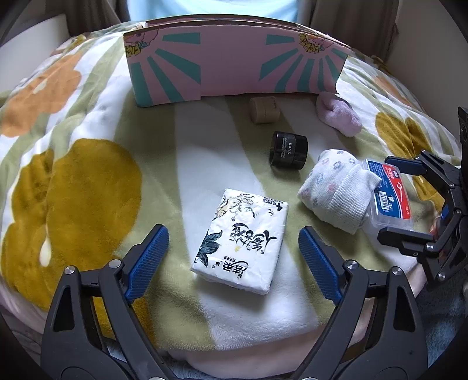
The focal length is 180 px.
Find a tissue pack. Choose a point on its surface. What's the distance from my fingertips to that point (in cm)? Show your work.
Where the fingertips would meet: at (234, 226), depth ≈ 13.1 cm
Tissue pack: at (241, 241), depth ≈ 10.1 cm
Ahead = object depth − fingertip depth = 10.1 − 13.1 = -3.0 cm
Right of the fingertips ≈ 0.4 cm
Down from the fingertips ≈ 0.2 cm
Straight-line distance = √(ahead² + right² + down²) = √((-3.0)² + 0.4² + 0.2²) = 3.0 cm
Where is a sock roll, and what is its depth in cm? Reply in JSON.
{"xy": [336, 190], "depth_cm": 11.5}
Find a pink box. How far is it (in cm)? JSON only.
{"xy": [234, 63], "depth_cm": 18.2}
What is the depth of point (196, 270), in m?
0.09
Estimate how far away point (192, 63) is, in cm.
17.0
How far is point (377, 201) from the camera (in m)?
0.11
